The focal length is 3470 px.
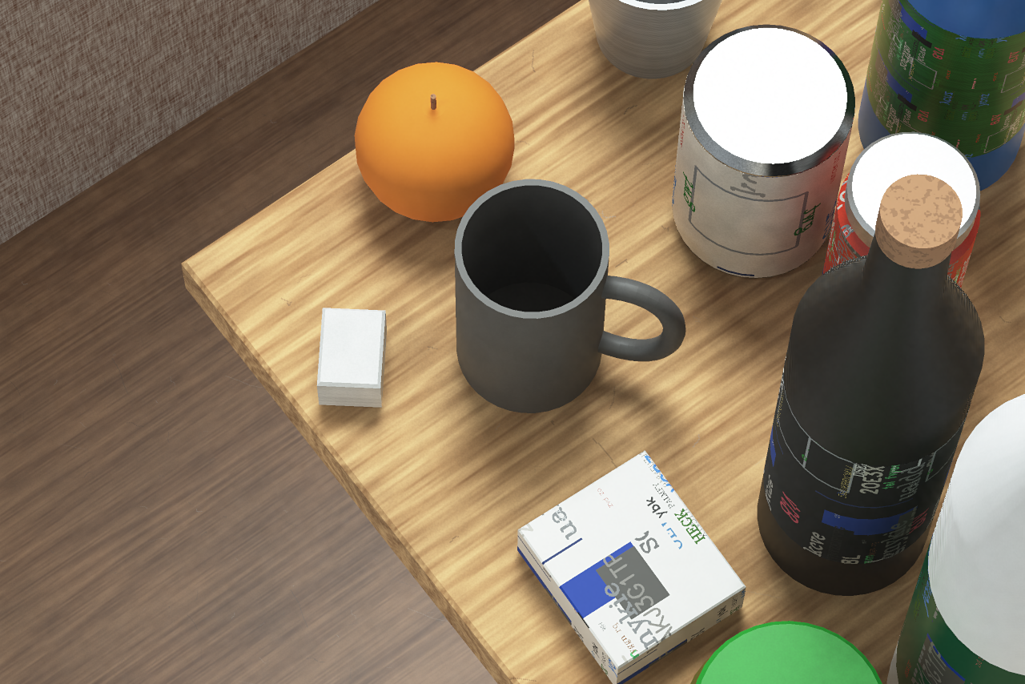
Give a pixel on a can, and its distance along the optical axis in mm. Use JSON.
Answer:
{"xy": [761, 150], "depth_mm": 1476}

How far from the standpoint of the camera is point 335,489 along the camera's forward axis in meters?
2.196

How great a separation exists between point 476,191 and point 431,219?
0.026 metres

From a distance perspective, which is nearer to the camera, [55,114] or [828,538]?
[828,538]

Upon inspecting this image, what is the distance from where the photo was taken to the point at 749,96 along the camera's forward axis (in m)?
1.487

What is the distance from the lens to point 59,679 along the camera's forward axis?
2143 millimetres

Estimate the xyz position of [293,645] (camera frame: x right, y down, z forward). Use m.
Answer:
(-0.136, 0.189, 2.153)

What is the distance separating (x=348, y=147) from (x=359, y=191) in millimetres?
709

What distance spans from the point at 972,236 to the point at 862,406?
155 millimetres

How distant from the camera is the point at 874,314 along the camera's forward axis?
4.283 ft

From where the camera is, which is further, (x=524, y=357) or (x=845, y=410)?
(x=524, y=357)

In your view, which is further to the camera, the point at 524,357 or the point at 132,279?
the point at 132,279

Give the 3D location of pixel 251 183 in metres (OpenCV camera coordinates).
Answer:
(-0.172, -0.104, 2.285)

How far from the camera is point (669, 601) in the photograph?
1.481m

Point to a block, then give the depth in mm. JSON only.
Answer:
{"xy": [351, 357], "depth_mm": 1529}

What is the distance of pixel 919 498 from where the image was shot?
55.98 inches

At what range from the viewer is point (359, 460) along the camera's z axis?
5.038 feet

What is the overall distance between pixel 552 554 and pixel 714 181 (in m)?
0.176

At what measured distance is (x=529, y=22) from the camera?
7.664ft
